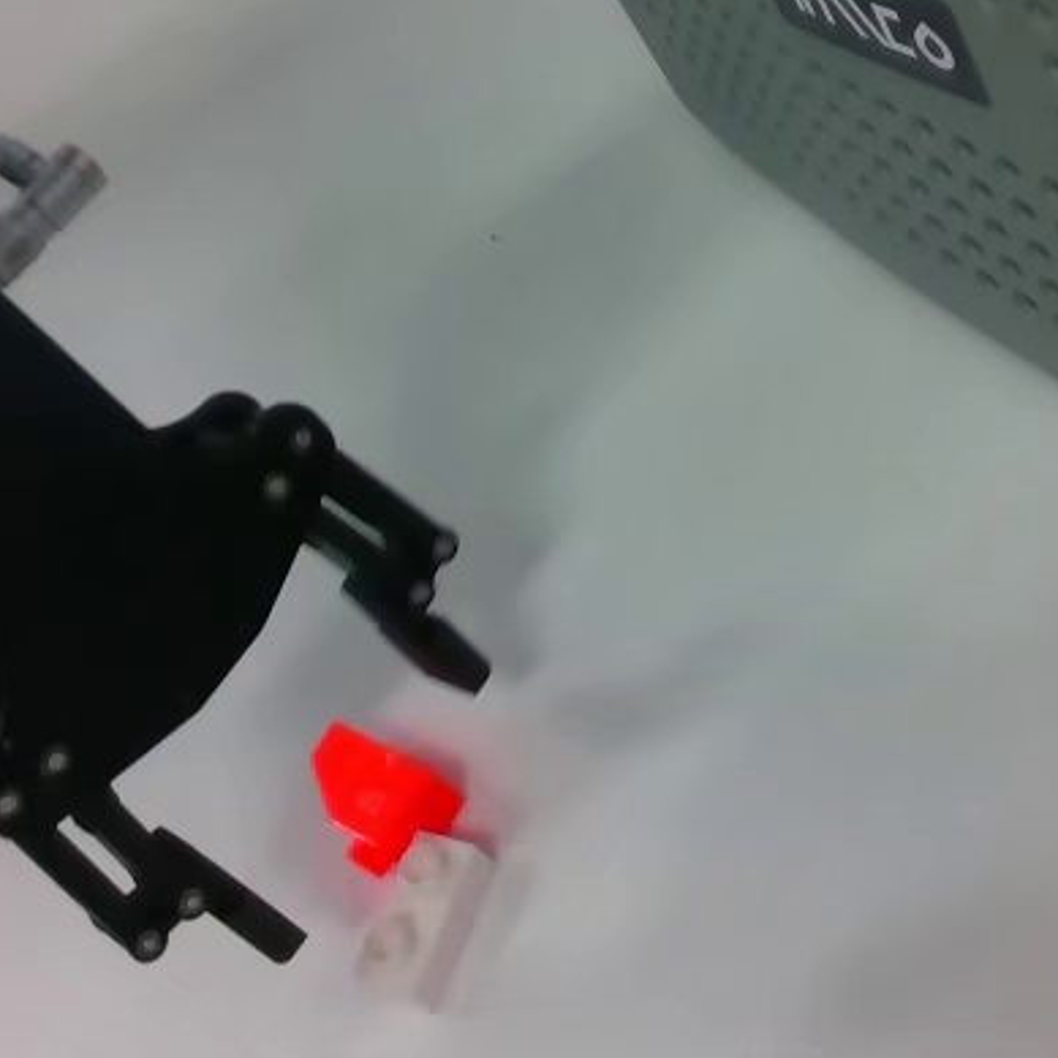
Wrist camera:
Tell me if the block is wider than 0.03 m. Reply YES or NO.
NO.
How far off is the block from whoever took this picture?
0.340 m.
